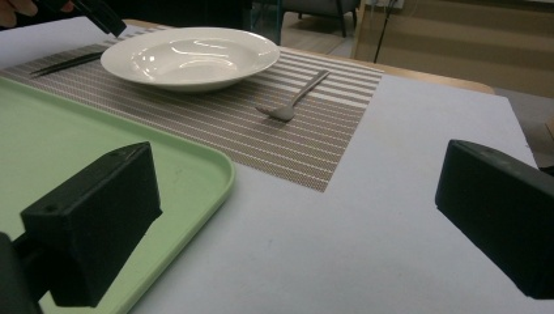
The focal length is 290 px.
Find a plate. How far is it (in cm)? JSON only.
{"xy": [190, 55], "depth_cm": 41.1}
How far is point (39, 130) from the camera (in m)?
0.26
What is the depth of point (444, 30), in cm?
130.5
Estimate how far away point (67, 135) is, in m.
0.26
